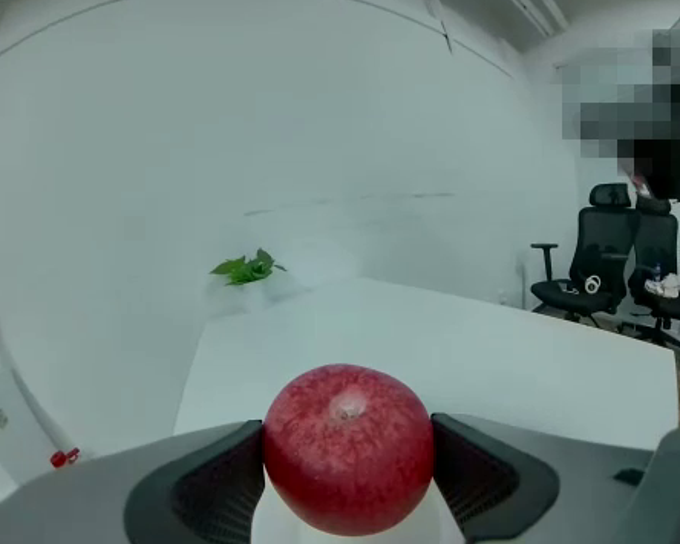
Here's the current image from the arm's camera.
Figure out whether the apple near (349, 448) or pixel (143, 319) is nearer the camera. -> apple near (349, 448)
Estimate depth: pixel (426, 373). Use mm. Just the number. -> 289
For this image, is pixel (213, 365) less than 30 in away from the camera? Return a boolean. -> True
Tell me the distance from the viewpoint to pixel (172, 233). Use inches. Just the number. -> 25.8
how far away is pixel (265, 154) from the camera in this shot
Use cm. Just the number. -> 77.0
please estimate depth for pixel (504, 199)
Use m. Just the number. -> 1.433
